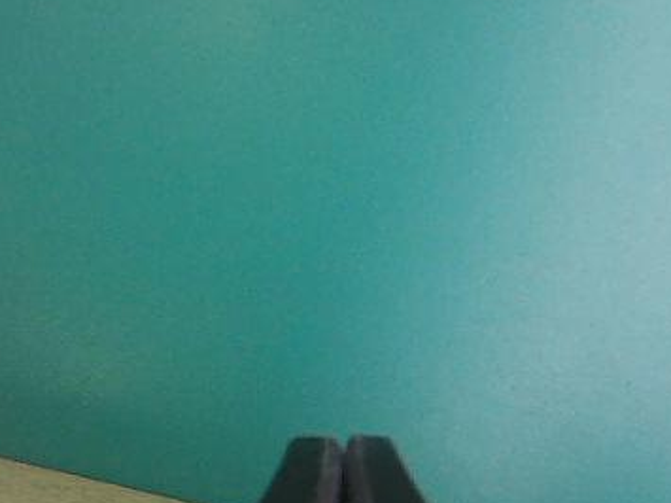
nearer item, the spot at [524, 61] vs the spot at [72, 10]: The spot at [524, 61]
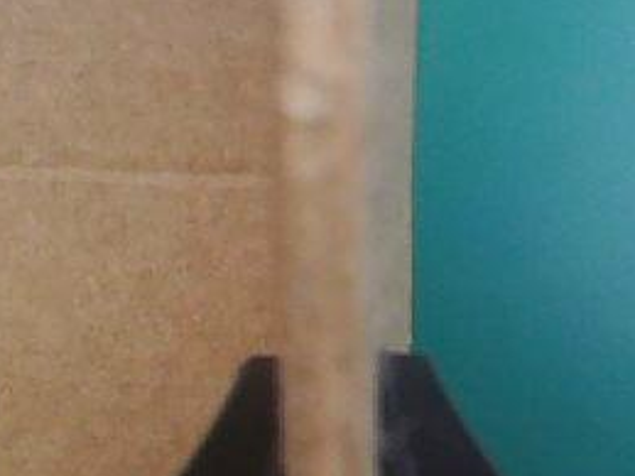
nearer item, the spot at [494, 55] vs the spot at [422, 425]: The spot at [422, 425]
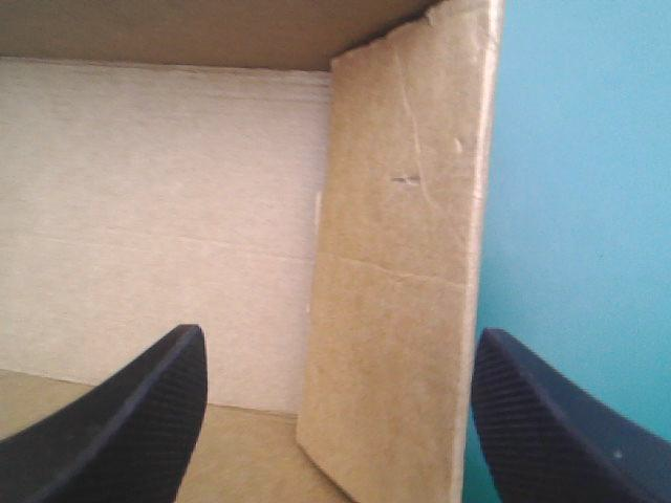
nearer item, the spot at [593, 46] vs the spot at [525, 429]: The spot at [525, 429]
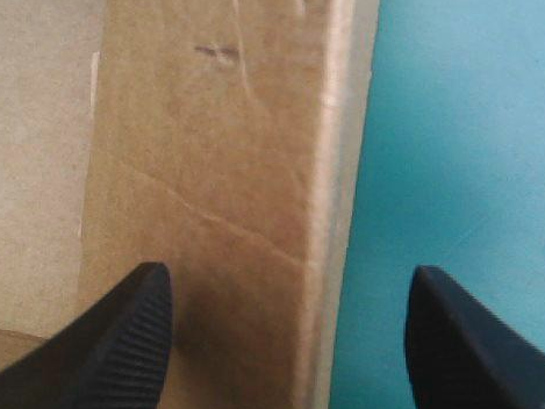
nearer item, the spot at [115, 245] vs the spot at [172, 138]: The spot at [172, 138]
